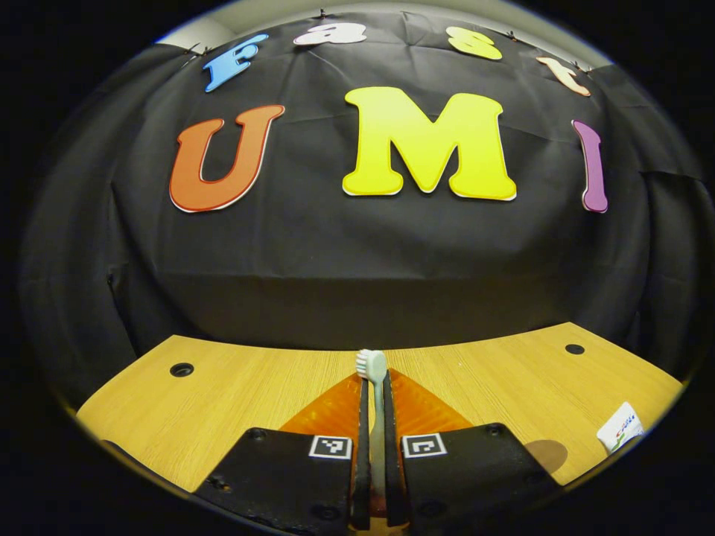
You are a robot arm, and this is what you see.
1. Quick sanity check: the spot at pixel (313, 266) more than 85cm out from the camera? Return a boolean.
false
2. How far would I have to move to get from the spot at pixel (437, 167) to the spot at pixel (456, 333) in a straight line? No need to be exact. Tell me briefly.
The spot at pixel (437, 167) and the spot at pixel (456, 333) sit about 36cm from each other.
3. In the actual world, the spot at pixel (529, 255) is how far from the spot at pixel (445, 257)? No need to be exact. Tell me briefly.
Going straight from the spot at pixel (529, 255) to the spot at pixel (445, 257) covers 20cm.
4. If I'm looking through this camera, how far away is the spot at pixel (410, 170)? No need to be exact. Tell me briefly.
The distance from the camera to the spot at pixel (410, 170) is 39cm.
5. Estimate the camera's range to the spot at pixel (468, 184). No need to be exact. Tell me briefly.
From the lens, the spot at pixel (468, 184) is about 38cm away.
6. the spot at pixel (437, 167) further than 90cm from cam
Return a boolean.
false
7. Report the depth value at the spot at pixel (456, 333). No need to be exact. Tell me briefly.
Looking through the camera, the spot at pixel (456, 333) is about 43cm away.
